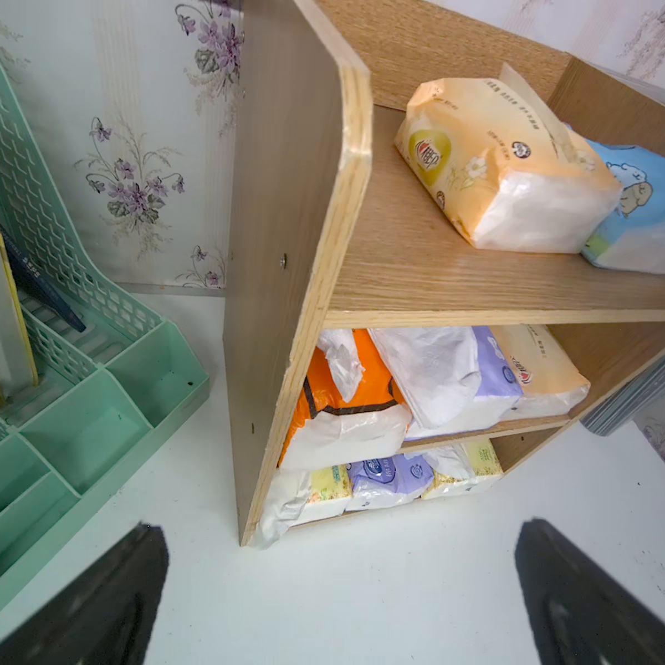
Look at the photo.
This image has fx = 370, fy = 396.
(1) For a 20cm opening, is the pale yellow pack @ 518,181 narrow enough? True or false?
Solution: true
